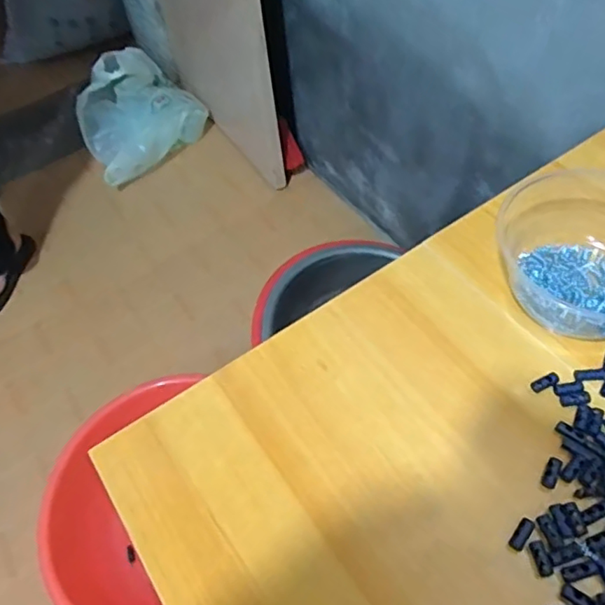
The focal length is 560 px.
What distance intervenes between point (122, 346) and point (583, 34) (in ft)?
2.92

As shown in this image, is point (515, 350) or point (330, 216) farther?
point (330, 216)

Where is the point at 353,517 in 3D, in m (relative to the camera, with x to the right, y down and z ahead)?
(0.031, 0.131, 0.343)

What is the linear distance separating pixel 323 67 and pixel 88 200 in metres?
0.58

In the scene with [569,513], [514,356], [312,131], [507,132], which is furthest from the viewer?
[312,131]

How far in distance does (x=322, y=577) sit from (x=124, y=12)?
158.5 cm

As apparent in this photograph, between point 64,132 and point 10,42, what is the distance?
45.9 cm

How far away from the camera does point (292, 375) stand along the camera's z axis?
396 millimetres

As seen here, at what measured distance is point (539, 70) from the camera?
2.074ft

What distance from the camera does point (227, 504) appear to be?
349 mm

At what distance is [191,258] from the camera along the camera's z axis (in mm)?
1174

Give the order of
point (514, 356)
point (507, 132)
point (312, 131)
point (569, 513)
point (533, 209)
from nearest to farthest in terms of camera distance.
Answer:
1. point (569, 513)
2. point (514, 356)
3. point (533, 209)
4. point (507, 132)
5. point (312, 131)

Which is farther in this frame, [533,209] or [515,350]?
[533,209]

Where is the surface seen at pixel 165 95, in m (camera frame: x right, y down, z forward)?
(-0.300, -0.453, 1.225)

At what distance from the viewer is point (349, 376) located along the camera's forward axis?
39.9 centimetres

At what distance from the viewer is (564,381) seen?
1.245 feet

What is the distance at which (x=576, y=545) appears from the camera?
1.044 ft

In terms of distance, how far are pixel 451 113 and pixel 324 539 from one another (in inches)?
24.65

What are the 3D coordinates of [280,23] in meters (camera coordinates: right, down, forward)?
(-0.040, -0.501, 1.002)

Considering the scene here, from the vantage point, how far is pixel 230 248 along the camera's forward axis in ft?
3.91

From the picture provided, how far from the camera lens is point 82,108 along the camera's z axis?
1.23 m

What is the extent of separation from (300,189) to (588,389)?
3.050 ft

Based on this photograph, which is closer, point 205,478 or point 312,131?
point 205,478
